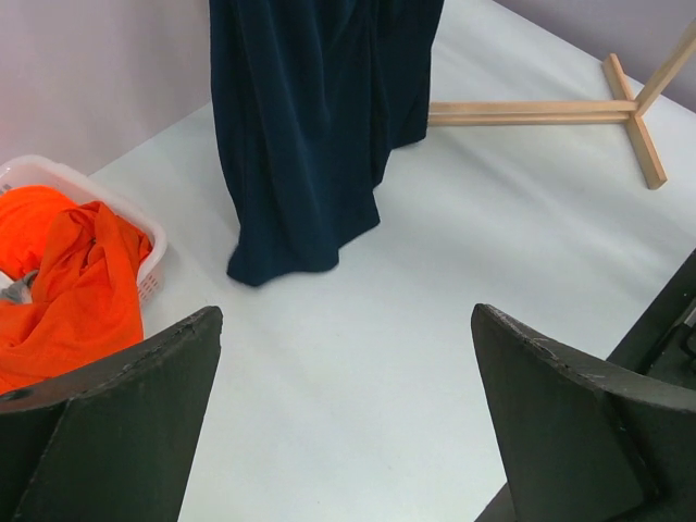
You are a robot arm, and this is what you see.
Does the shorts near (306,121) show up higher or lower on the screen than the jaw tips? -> higher
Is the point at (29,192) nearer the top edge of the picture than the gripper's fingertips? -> yes
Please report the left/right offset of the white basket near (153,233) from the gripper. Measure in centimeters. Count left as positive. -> 22.4
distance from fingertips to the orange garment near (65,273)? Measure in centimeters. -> 39.4
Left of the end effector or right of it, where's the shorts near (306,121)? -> left
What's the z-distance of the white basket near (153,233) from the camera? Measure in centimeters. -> 48.4
